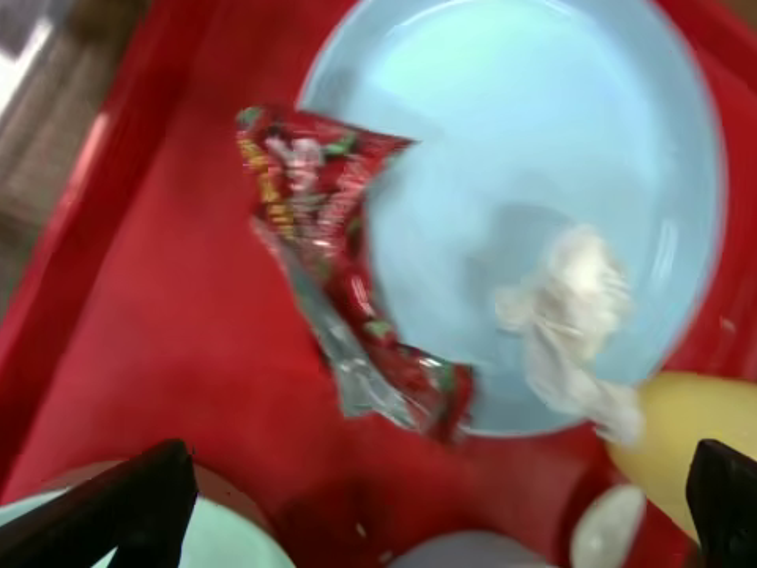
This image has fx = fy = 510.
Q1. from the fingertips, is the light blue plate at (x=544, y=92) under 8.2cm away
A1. no

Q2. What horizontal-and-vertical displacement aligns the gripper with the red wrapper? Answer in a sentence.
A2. The horizontal and vertical correction to target the red wrapper is 3.8cm left and 3.9cm up.

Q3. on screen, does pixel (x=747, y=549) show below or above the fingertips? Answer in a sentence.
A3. In the picture, pixel (x=747, y=549) is below the fingertips.

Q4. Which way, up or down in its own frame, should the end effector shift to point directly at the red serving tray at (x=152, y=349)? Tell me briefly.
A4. Move down.

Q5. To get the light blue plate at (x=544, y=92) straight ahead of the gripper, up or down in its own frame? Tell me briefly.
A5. Go up.

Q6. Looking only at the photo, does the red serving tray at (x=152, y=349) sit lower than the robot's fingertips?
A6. No.

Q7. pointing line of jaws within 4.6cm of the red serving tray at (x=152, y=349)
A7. no

